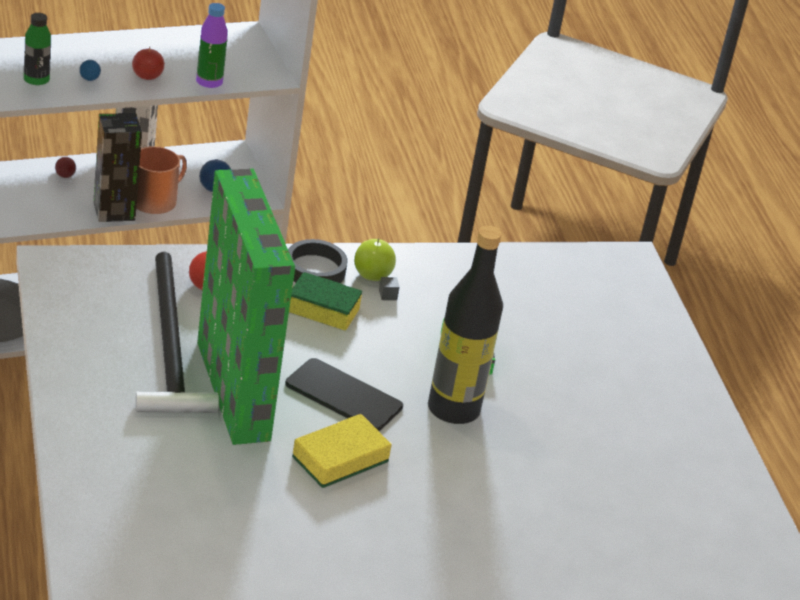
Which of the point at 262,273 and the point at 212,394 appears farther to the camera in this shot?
the point at 212,394

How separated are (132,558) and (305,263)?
691 mm

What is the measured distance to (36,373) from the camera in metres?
2.757

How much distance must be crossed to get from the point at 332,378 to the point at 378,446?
176mm

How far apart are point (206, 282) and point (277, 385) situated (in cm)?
21.2

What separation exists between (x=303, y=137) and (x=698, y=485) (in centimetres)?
221.2

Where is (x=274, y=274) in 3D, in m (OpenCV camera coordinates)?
(-0.158, -0.032, 2.536)

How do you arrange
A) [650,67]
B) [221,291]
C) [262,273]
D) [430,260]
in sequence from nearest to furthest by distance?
[262,273]
[221,291]
[430,260]
[650,67]

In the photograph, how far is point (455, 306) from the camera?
8.844ft

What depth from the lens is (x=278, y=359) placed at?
8.617 ft

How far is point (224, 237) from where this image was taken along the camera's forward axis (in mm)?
2659

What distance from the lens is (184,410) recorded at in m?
2.725

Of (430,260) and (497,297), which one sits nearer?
(497,297)

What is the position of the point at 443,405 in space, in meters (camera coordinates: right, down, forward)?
(0.060, 0.146, 2.785)

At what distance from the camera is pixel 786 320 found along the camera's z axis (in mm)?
4467

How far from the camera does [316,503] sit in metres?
2.629

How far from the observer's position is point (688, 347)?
3017 millimetres

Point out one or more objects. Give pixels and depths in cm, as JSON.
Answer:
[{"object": "bottle", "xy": [468, 337], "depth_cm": 270.7}]
